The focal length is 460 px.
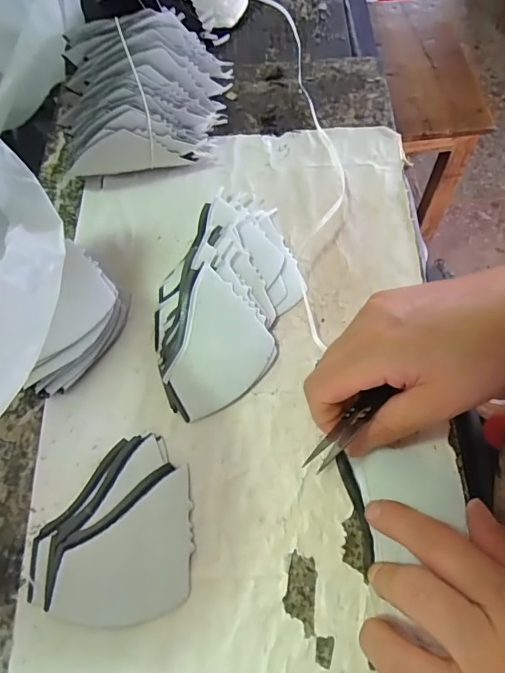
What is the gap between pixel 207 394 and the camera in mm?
286

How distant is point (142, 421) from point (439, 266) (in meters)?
1.08

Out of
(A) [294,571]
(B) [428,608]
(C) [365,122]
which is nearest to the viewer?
(B) [428,608]

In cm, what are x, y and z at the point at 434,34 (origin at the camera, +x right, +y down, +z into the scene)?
(31.9, -53.0, 80.3)

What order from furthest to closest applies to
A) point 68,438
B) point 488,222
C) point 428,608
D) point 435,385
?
point 488,222 → point 68,438 → point 435,385 → point 428,608

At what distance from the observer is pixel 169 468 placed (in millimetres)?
273

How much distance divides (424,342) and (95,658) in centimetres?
22.9

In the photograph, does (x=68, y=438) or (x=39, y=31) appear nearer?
(x=68, y=438)

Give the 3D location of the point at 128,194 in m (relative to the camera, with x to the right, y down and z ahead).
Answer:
(-0.099, -0.113, 0.366)

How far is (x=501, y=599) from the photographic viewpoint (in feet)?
0.63

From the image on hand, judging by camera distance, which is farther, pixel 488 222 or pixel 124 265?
pixel 488 222

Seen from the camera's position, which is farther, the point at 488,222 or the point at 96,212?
the point at 488,222

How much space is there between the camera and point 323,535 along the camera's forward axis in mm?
257

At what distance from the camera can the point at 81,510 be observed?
0.865 ft

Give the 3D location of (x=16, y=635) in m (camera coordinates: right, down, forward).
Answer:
(-0.125, 0.159, 0.244)

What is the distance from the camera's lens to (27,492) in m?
0.28

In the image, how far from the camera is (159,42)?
1.049ft

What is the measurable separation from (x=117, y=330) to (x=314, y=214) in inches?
6.64

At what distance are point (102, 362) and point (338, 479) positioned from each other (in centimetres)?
16.9

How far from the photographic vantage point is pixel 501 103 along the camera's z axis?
4.678ft

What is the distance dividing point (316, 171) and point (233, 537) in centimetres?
27.4

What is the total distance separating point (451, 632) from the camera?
187 millimetres

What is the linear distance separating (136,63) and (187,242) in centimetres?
12.5
